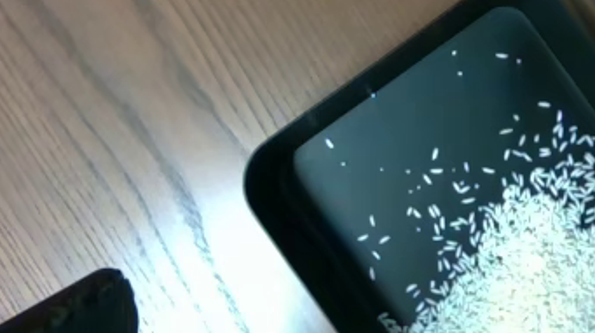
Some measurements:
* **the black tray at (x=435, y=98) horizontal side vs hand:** Right.
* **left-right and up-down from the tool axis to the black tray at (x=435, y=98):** Right: 30mm; down: 70mm.
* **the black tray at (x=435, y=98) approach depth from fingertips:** 218mm.
